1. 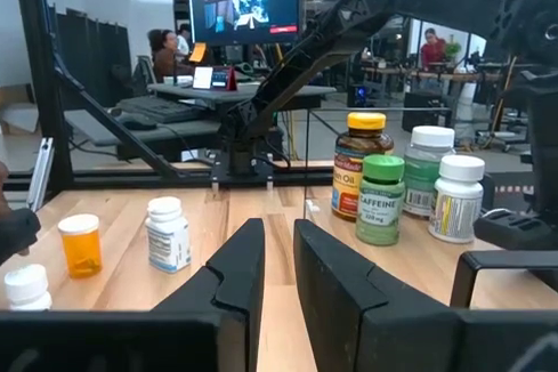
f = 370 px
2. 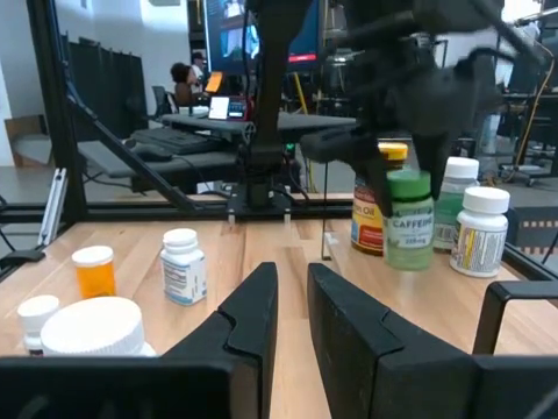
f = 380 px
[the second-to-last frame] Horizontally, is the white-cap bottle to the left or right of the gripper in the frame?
left
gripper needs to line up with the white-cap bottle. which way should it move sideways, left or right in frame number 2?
left
